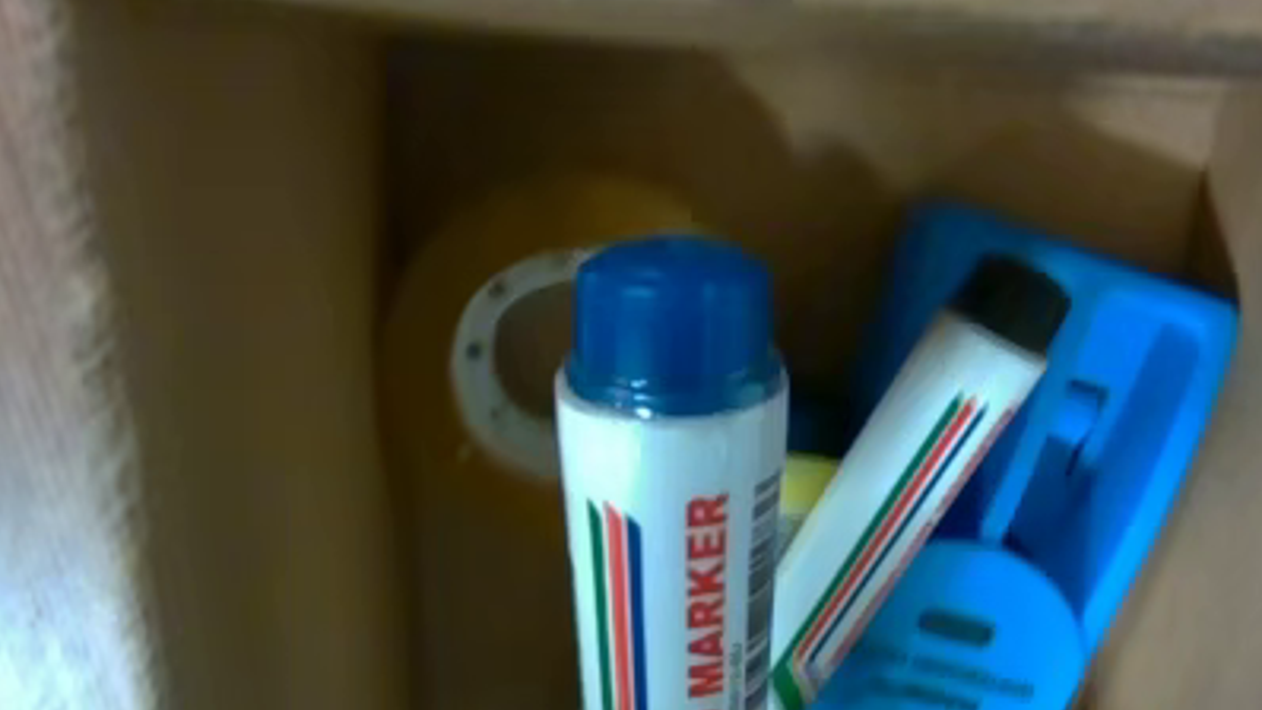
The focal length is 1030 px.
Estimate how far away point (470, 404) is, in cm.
15.4
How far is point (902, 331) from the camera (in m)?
0.153
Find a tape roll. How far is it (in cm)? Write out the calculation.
Pixel: (477, 442)
Edges: (441, 489), (581, 180)
Apparent size = sqrt((581 - 441)**2 + (489 - 180)**2) = 339 px
True size ~ 5.1 cm
Distance = focal length * true size / apparent size = 1030 * 5.1 / 339 = 15.5 cm
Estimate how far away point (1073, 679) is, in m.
0.167
